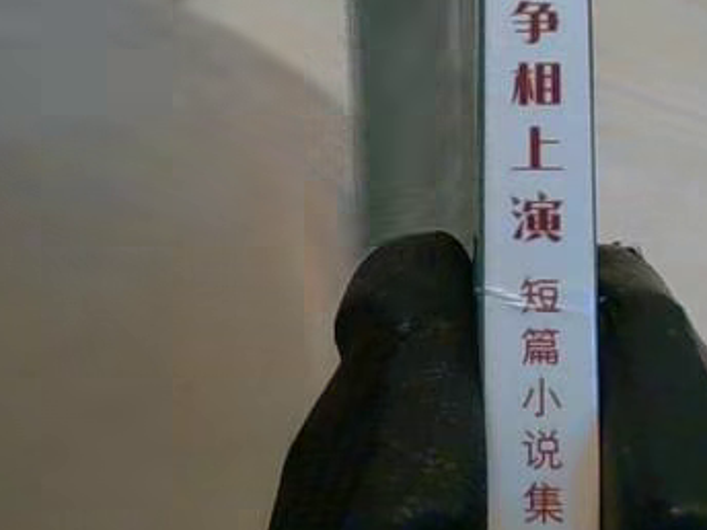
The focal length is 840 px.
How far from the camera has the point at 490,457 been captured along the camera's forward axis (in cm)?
6.9

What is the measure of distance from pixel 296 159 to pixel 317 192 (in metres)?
0.015

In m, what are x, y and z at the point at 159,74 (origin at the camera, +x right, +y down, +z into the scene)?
(-0.063, -0.063, 0.280)

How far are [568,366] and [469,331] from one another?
10 mm

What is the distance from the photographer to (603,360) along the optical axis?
7.2 centimetres

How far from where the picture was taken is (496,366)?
7.0 centimetres

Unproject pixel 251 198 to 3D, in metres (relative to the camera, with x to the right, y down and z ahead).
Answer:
(-0.031, -0.021, 0.267)

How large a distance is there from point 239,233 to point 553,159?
0.612ft

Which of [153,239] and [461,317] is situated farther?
[153,239]

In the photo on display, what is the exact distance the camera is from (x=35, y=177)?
0.215 metres

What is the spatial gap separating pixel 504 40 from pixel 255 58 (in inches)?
10.53

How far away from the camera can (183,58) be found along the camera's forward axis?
0.297 metres

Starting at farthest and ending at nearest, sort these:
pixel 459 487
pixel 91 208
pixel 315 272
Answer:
1. pixel 315 272
2. pixel 91 208
3. pixel 459 487

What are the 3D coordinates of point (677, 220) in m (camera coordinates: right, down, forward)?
(0.174, -0.023, 0.435)

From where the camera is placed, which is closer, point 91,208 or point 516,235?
point 516,235

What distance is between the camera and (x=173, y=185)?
0.802 ft

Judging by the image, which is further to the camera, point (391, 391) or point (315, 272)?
point (315, 272)

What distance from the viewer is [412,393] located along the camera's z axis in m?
0.068

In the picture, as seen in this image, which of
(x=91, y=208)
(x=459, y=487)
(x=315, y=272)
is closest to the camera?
(x=459, y=487)

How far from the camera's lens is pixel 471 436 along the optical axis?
0.215 ft

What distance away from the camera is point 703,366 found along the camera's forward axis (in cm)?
6.9
